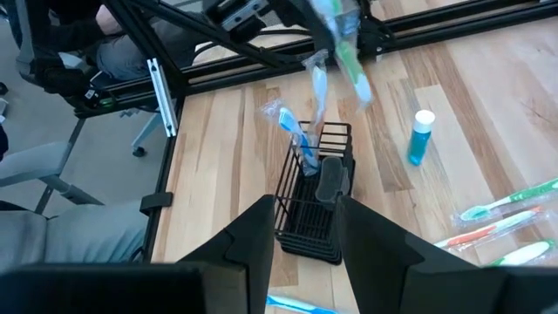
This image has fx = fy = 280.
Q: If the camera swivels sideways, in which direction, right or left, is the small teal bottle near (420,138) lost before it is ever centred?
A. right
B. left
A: B
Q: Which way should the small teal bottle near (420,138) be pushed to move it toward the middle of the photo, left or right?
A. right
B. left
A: B
